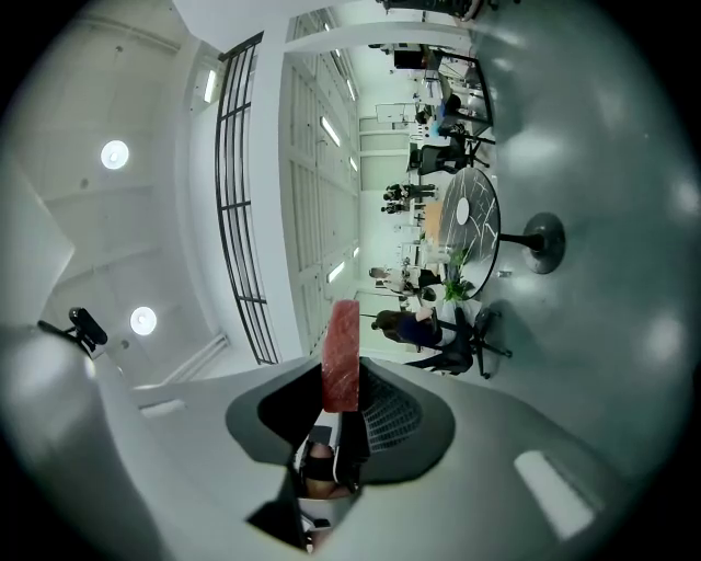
(1) Pick the nearer of pixel <226, 152> and pixel <221, 266>.
Solution: Pixel <226, 152>.
(2) For my depth test, please say which of pixel <248, 294> and pixel <313, 330> is the farther object.
Solution: Pixel <313, 330>.
(3) How far away does pixel <457, 142> sit from the point where this was shot (centimeters)?
Solution: 169 cm.
(4) dist pixel <226, 152> to pixel <225, 250> (centimeters)?
Solution: 160 cm.
(5) What's the distance from my viewpoint to pixel <236, 334> (centimeters)?
Solution: 351 cm.
(6) At what distance from the camera does pixel <225, 250> appear (centimeters)?
Solution: 243 cm.
(7) In the actual world, pixel <313, 330> is how far from pixel <248, 294> (centimeters)?
Solution: 169 cm.
(8) Please give distance of pixel <236, 334> from pixel <457, 142>. (in centimeters)
Solution: 573 cm.
